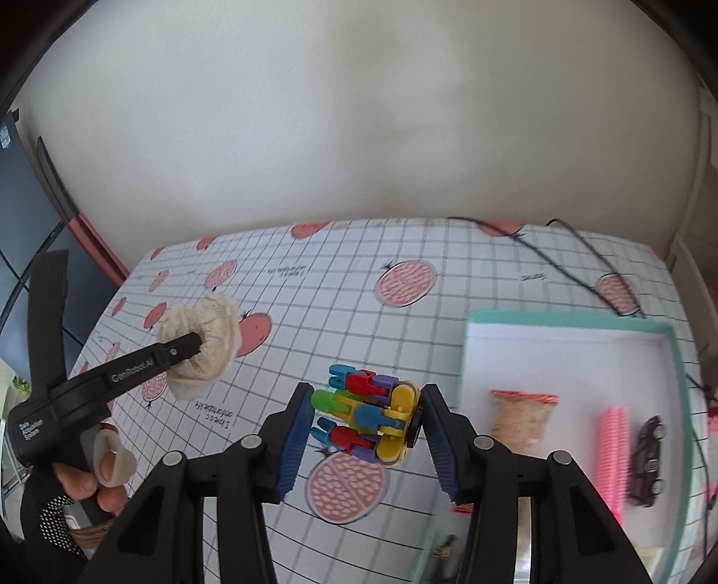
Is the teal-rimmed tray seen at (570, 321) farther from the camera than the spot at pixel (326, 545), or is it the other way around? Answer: teal-rimmed tray seen at (570, 321)
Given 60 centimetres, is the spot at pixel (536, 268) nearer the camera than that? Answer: yep
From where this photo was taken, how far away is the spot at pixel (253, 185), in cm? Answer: 48.8
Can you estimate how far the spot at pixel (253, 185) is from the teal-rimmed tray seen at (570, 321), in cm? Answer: 57.2
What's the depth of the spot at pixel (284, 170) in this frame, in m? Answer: 0.443
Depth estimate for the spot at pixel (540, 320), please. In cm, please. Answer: 20.3
